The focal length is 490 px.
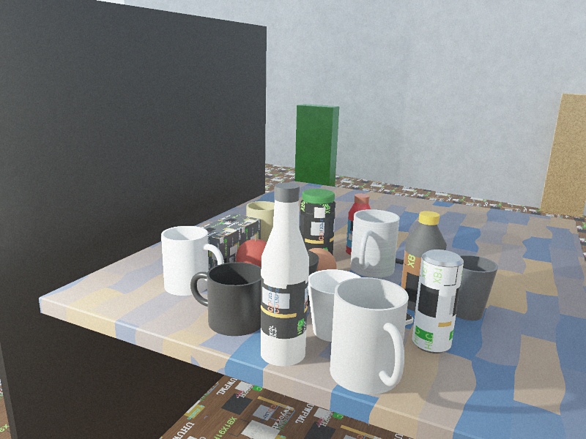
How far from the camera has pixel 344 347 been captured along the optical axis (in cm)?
57.2

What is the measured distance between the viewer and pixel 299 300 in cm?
60.3

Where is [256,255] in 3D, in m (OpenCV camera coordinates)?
(-0.064, 0.063, 0.846)

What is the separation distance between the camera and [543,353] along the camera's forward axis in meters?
0.668

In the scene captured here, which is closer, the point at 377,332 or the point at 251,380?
the point at 377,332

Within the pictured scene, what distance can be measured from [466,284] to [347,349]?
0.848ft

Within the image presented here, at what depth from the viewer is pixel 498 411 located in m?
0.553

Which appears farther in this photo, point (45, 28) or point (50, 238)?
point (50, 238)

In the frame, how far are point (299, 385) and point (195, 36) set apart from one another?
0.925 meters

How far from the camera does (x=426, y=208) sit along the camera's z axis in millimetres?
1331

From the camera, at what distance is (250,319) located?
68.8 cm

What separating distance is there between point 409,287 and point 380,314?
0.241 metres

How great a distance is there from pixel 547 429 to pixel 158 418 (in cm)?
105.6

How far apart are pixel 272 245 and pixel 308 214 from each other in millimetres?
329

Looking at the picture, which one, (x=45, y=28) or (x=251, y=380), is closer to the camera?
(x=251, y=380)

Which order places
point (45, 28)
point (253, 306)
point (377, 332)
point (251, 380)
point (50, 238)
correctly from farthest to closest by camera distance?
1. point (50, 238)
2. point (45, 28)
3. point (253, 306)
4. point (251, 380)
5. point (377, 332)

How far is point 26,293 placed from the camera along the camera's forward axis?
0.882m

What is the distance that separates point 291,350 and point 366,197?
16.79 inches

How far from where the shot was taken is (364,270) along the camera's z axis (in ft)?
2.924

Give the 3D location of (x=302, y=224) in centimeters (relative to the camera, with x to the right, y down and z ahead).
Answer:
(1.9, 0.9, 92.5)

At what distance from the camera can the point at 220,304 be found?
67.7cm

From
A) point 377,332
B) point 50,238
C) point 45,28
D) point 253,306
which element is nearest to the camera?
point 377,332

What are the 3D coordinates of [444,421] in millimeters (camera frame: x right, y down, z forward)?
(167, 223, 535)
